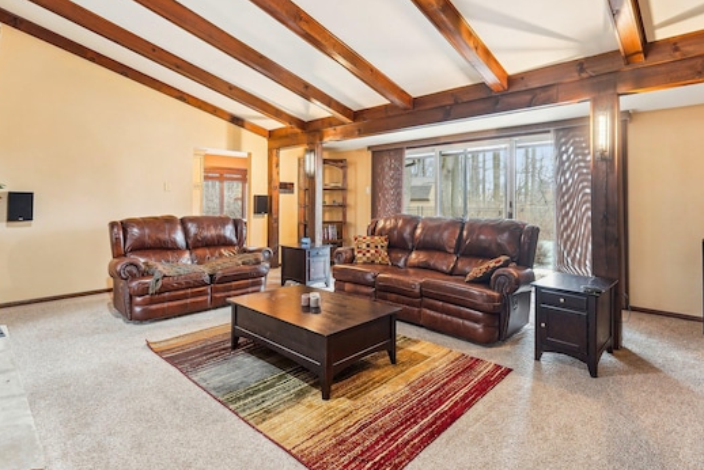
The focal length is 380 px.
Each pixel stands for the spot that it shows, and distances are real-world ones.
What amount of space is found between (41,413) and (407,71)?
12.9 ft

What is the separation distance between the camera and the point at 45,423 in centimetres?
225

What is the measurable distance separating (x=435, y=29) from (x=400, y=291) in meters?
2.40

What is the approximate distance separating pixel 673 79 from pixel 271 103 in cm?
477

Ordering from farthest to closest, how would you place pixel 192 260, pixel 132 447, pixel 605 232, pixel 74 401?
1. pixel 192 260
2. pixel 605 232
3. pixel 74 401
4. pixel 132 447

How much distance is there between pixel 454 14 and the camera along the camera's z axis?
279 centimetres

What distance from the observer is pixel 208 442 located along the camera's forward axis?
6.71ft

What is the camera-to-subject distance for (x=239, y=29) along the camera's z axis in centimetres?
379

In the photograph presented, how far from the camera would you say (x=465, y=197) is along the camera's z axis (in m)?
5.96

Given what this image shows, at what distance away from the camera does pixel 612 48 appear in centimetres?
293

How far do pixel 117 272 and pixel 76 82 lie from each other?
2.76 meters

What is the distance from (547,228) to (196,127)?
5.42 m

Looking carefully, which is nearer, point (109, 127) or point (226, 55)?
point (226, 55)

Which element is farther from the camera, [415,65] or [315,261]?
[315,261]

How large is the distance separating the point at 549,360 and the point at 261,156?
5517mm

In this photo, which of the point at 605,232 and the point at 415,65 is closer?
the point at 605,232

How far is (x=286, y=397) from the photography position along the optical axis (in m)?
2.46

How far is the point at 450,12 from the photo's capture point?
9.01 feet

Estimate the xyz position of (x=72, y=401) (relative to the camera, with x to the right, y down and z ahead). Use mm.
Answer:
(-1671, 997, 2482)

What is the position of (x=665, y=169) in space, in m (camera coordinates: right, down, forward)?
(3.43, -0.72, 3.91)

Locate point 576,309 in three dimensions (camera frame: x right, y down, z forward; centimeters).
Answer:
(162, 53, 266)

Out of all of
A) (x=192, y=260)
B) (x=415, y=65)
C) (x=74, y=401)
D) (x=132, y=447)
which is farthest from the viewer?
(x=192, y=260)

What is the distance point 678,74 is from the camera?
8.86 ft
